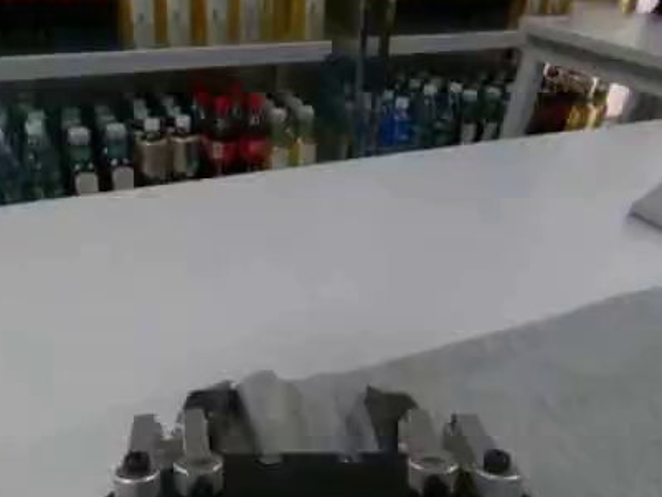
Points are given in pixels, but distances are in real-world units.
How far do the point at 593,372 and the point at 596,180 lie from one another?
0.840ft

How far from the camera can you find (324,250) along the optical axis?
344 millimetres

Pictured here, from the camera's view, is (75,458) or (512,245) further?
(512,245)

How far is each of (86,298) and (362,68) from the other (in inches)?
39.21

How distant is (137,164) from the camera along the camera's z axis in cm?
112.5

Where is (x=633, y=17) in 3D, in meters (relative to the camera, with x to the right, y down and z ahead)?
(0.673, -0.519, 1.329)

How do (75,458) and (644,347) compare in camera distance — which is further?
(644,347)

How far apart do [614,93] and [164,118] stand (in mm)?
1386

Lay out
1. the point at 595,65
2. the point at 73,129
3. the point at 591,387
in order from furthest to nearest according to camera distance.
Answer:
1. the point at 595,65
2. the point at 73,129
3. the point at 591,387

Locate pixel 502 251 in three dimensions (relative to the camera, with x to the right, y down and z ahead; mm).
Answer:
(109, 3, 364)

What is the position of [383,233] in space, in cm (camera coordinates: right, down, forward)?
(3.4, -1.0, 36.8)

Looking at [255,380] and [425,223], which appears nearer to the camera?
[255,380]

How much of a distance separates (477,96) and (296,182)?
3.908ft

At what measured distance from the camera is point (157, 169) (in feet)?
3.71

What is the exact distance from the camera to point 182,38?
3.446 ft

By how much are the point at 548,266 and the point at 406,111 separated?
1.10 m

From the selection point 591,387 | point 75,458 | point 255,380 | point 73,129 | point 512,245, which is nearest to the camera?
point 75,458

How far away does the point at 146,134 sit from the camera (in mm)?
1092

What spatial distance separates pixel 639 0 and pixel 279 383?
1805 mm

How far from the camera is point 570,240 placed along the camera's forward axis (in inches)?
15.20

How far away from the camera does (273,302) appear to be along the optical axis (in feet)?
0.96

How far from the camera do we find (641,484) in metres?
0.22

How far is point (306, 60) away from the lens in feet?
3.89
